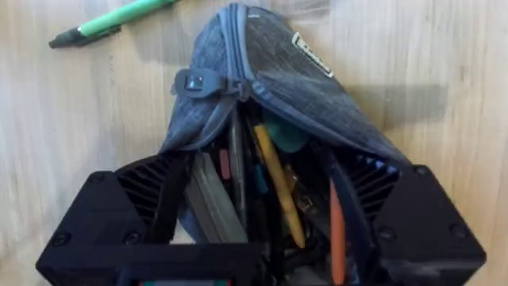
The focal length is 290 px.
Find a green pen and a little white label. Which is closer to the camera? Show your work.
Green pen: at (103, 26), depth ≈ 24.4 cm
Little white label: at (298, 43), depth ≈ 19.6 cm
Comparison: 19.6 < 24.4
Answer: little white label
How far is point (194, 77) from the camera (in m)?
0.183
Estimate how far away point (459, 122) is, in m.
0.224
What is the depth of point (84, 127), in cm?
26.7
